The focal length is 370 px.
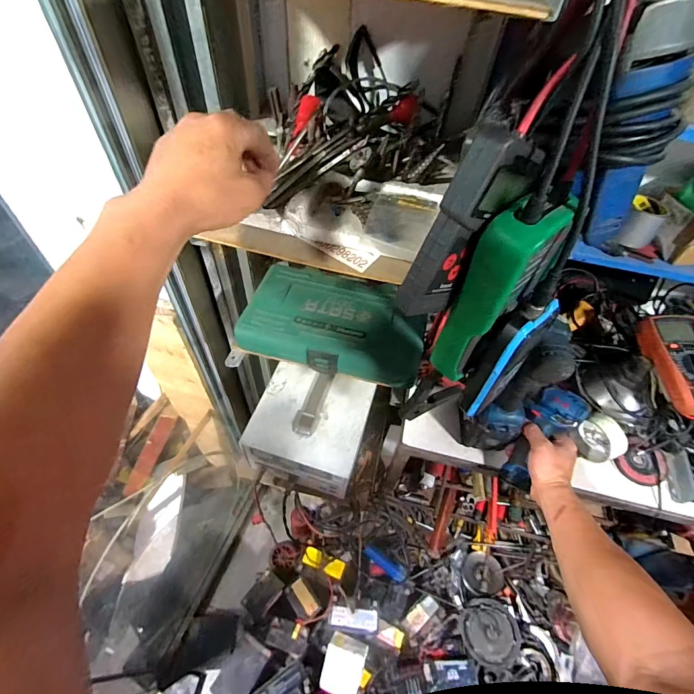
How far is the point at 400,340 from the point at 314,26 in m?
0.418

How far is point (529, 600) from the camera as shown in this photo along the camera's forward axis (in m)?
1.319

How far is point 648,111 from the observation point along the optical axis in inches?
9.48

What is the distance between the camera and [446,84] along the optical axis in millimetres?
466

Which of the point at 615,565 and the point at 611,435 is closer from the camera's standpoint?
the point at 615,565

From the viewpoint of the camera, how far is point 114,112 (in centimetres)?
43.4

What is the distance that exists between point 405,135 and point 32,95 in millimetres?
714

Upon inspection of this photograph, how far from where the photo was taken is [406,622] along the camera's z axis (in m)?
1.179

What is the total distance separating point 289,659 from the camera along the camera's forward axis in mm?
1101

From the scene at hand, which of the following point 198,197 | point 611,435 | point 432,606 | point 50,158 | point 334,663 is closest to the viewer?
point 198,197

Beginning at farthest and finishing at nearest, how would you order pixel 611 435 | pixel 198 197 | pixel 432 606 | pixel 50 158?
pixel 432 606 > pixel 50 158 > pixel 611 435 > pixel 198 197

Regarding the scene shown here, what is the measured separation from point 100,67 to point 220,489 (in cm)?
126.3

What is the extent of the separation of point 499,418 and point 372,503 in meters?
0.859

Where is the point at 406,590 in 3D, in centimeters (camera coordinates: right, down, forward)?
(19.6, 79.8, 120.7)

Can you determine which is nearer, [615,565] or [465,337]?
[465,337]

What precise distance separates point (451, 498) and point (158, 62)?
3.404ft

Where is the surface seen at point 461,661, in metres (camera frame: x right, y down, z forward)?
(0.351, 0.967, 1.134)

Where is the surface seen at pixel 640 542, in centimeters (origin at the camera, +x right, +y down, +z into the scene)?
(84.4, 56.4, 106.0)

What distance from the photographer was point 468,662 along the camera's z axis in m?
1.133

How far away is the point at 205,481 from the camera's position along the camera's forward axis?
4.393 feet

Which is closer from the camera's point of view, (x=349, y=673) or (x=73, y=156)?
(x=73, y=156)

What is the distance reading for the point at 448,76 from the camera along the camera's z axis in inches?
18.16

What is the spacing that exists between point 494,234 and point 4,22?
884 millimetres
